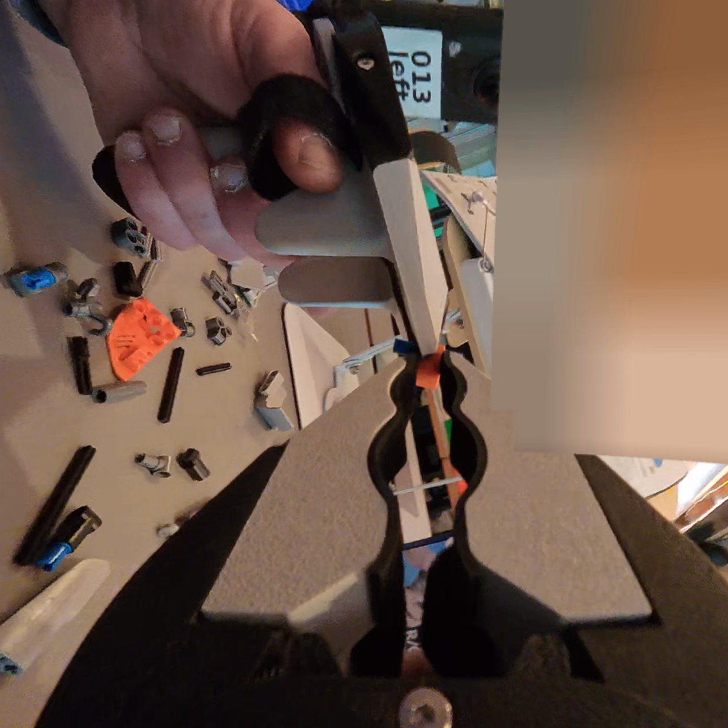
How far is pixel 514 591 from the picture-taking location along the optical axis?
0.061 meters

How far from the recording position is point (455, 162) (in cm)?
172.9

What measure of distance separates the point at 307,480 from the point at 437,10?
0.223 meters

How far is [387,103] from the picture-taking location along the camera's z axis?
0.525 feet

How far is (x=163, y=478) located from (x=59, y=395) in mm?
57

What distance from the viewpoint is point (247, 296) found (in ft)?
1.150

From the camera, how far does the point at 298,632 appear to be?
0.061 m

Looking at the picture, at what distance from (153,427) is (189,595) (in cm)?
17.8

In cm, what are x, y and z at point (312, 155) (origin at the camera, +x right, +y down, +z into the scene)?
(-1.5, -6.8, 16.2)

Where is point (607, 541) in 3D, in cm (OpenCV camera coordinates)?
(4.0, 2.9, 6.7)

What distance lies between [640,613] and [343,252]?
13.7cm

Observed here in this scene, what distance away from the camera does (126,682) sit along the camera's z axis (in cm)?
5.7

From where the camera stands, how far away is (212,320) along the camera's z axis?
30.0 cm

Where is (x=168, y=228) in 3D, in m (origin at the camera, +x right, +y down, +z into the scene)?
(-0.078, -0.055, 0.209)

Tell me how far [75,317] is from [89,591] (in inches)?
4.33

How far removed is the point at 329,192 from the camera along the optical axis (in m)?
0.170

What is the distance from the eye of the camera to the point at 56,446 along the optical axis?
7.17 inches
